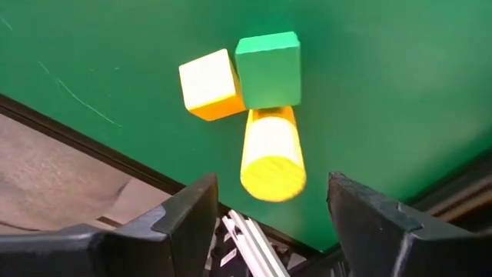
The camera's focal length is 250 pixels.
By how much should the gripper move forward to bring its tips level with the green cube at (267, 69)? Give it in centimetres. That'd be 3.2 cm.
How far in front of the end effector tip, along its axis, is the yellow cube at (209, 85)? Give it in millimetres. Something like 50 mm.
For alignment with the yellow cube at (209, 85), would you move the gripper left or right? Confirmed: left.
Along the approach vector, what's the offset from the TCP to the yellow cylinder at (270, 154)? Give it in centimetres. Around 1.0 cm to go.
